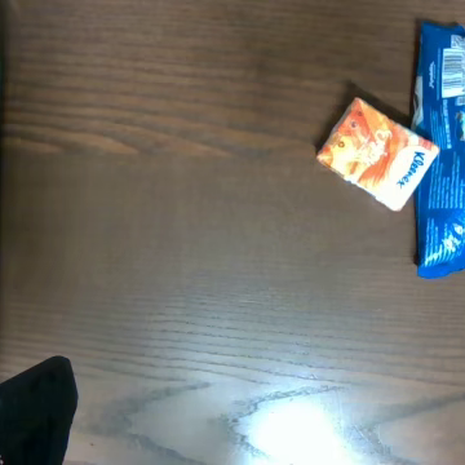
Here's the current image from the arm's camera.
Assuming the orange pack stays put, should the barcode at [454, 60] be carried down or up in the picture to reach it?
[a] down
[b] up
[a] down

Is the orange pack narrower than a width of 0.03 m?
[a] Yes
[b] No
[b] No

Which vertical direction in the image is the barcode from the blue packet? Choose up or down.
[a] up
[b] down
[a] up

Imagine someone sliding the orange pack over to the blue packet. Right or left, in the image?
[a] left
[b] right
[b] right

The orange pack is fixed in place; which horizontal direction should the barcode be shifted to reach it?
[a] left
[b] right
[a] left

